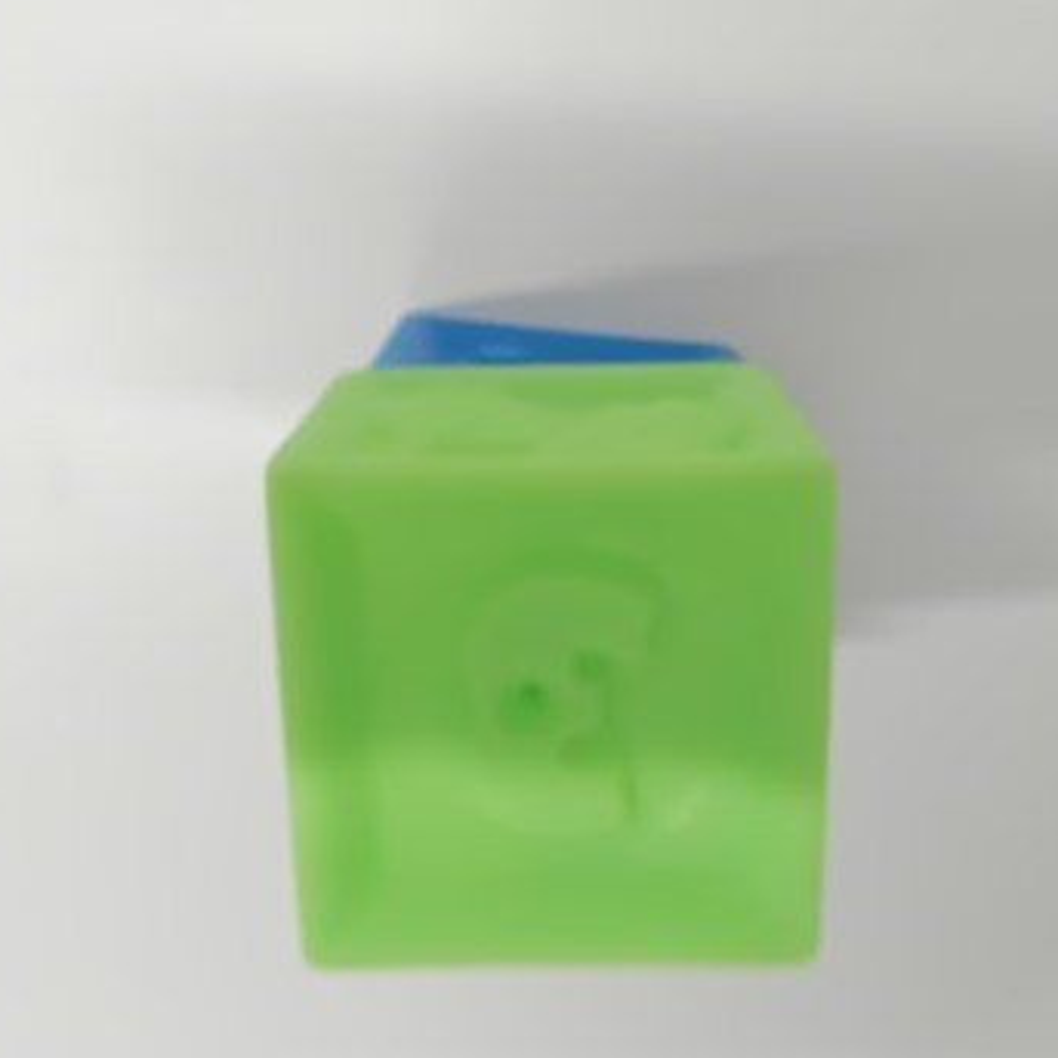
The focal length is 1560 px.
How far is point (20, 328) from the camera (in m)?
0.251
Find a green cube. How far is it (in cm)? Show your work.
Position in the image: (553, 575)
Opposite edges: (283, 666), (829, 662)
Size in the image = √((829 - 283)² + (666 - 662)²) = 546 px
Actual size ≈ 5.4 cm
Distance = focal length × actual size / size in the image = 1560 × 5.4 / 546 = 15.4 cm
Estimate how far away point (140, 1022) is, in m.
0.288
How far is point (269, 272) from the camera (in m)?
0.248
